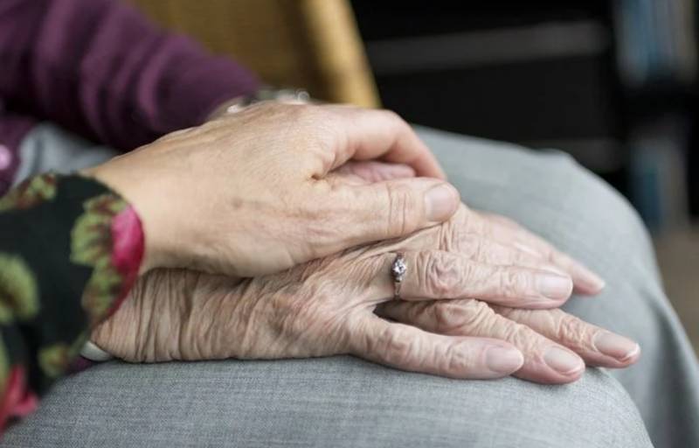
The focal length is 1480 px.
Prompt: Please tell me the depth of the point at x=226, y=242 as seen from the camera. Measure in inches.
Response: Roughly 22.0 in.

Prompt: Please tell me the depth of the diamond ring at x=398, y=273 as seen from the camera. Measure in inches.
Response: Roughly 22.6 in.

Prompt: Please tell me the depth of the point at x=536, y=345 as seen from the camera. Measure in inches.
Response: Roughly 22.0 in.

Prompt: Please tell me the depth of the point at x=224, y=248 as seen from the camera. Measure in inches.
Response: Roughly 22.0 in.

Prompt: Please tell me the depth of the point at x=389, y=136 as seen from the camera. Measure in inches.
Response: Roughly 24.2 in.

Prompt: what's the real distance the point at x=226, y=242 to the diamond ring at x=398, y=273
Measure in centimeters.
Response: Roughly 6.8 cm.

